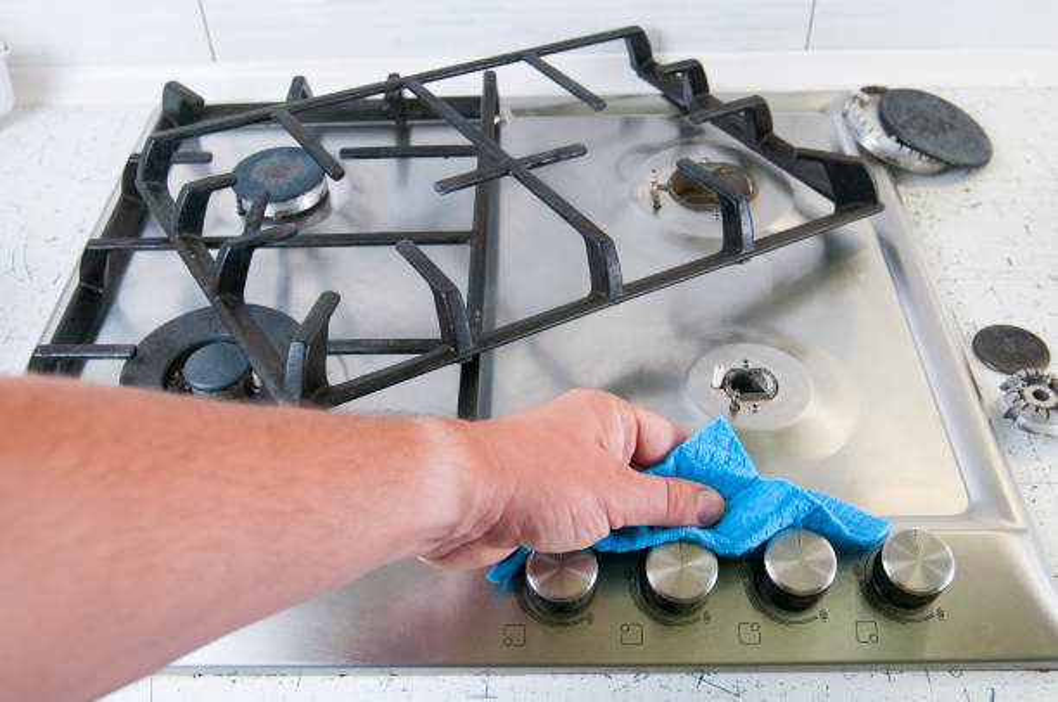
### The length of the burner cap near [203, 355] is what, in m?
Probably 0.115 metres.

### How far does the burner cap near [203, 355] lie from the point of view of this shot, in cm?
The camera is 79.8 centimetres from the burner cap near [203, 355].

